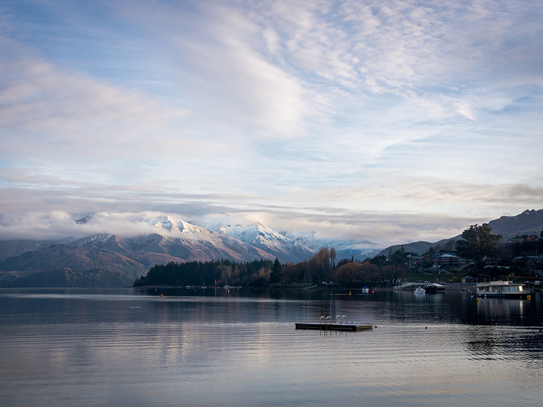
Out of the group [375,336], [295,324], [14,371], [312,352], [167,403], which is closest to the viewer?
[167,403]

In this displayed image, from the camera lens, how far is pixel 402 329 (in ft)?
217

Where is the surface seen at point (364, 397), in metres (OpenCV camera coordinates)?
(5.71, 11.94, 30.17)

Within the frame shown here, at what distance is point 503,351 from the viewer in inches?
1843

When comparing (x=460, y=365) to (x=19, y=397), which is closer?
(x=19, y=397)

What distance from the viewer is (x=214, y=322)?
251 ft

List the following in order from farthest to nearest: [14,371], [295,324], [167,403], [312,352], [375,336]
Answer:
[295,324] → [375,336] → [312,352] → [14,371] → [167,403]

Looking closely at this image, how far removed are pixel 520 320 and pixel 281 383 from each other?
196ft

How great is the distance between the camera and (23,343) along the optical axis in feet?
171

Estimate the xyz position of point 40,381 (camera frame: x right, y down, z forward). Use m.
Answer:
(-16.33, 12.59, 34.03)

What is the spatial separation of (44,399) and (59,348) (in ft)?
69.3

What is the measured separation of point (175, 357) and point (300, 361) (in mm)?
11263

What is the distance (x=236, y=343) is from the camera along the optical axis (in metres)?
52.7

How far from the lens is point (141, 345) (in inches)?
1986

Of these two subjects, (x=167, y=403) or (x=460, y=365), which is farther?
(x=460, y=365)

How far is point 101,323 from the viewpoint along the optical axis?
2972 inches

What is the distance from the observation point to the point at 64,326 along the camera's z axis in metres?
70.4

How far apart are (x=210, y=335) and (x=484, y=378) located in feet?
109

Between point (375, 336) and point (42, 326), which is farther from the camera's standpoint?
point (42, 326)

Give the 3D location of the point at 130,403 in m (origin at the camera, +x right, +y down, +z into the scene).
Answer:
(-8.33, 11.82, 28.53)

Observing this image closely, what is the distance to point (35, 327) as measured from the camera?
70.0 m

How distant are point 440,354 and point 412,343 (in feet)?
21.9

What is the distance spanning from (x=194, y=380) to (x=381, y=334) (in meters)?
31.4
